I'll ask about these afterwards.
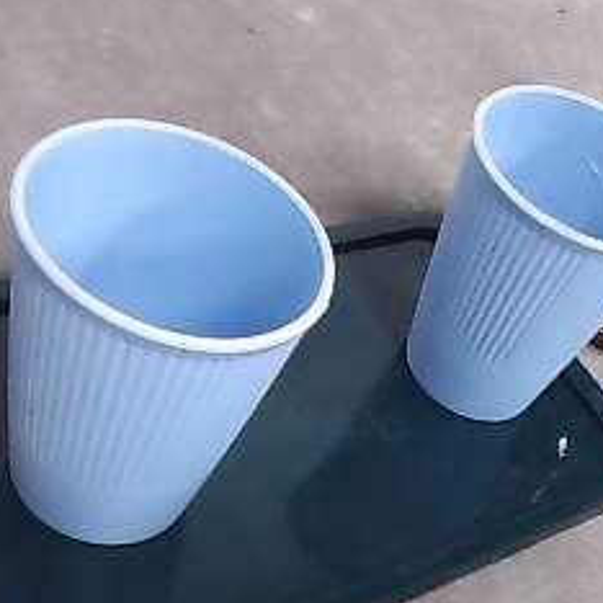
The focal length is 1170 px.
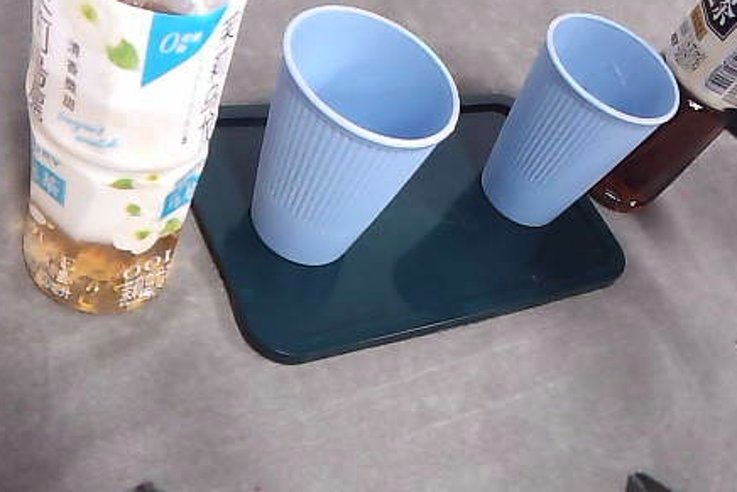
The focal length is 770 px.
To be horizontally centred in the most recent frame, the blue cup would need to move left.
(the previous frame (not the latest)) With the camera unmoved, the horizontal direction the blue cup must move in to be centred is right.
